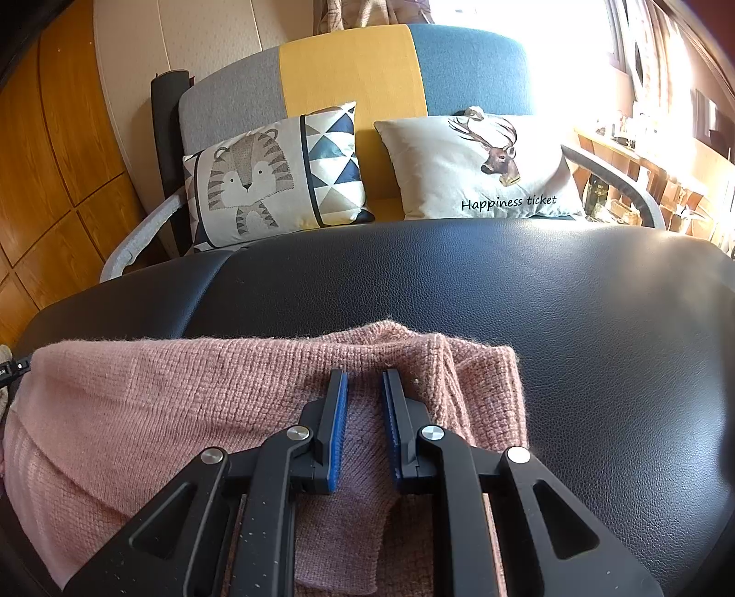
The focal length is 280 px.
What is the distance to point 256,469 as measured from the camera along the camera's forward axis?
6.3 cm

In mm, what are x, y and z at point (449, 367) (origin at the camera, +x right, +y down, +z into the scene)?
(37, 25, 116)

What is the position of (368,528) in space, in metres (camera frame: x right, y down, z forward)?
(0.003, 0.085, 0.085)

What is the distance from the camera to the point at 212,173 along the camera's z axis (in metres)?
0.602

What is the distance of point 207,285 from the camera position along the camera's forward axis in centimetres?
25.0

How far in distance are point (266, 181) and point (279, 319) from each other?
1.753 ft

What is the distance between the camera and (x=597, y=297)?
0.530 feet

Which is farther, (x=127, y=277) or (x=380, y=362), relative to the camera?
(x=127, y=277)

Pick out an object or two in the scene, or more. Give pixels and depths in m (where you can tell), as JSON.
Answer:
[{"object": "deer cushion", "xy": [483, 170], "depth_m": 0.529}, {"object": "sofa", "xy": [400, 60]}, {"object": "tiger cushion", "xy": [257, 179], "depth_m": 0.601}, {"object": "pink knitted sweater", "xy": [193, 404], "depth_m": 0.113}]

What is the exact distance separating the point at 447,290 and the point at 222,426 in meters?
0.163

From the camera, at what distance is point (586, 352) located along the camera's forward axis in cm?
13.5

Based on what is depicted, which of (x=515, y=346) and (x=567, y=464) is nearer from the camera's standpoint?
(x=567, y=464)

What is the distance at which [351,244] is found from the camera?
0.252m

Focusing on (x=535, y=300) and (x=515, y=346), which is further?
(x=535, y=300)

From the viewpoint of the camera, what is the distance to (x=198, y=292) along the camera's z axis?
244mm

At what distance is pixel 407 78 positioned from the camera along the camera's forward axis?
0.553 meters

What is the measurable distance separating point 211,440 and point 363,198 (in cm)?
63.7

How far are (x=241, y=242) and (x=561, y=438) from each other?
0.738 m
